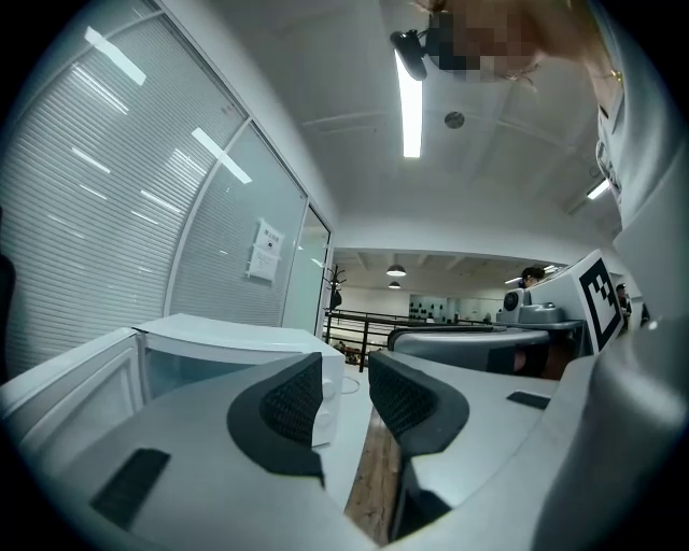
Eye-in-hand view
Any microwave in view? Yes.
Between the point at (336, 147) and the point at (227, 295), which is at greater depth? The point at (336, 147).
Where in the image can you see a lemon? No lemon in view, so I can't say.
